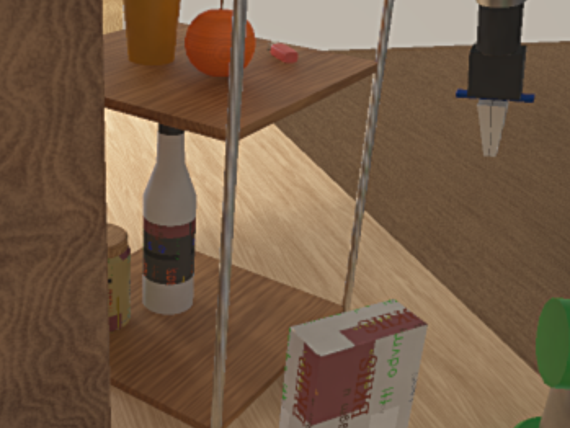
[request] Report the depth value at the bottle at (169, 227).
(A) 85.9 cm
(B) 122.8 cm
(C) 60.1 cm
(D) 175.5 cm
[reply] A
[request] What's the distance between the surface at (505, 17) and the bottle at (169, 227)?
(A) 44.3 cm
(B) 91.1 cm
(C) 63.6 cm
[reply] A
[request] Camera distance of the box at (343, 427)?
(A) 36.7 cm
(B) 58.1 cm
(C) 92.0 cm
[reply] B
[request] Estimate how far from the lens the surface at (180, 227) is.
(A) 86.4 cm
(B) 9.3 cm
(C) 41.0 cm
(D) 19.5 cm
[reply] A
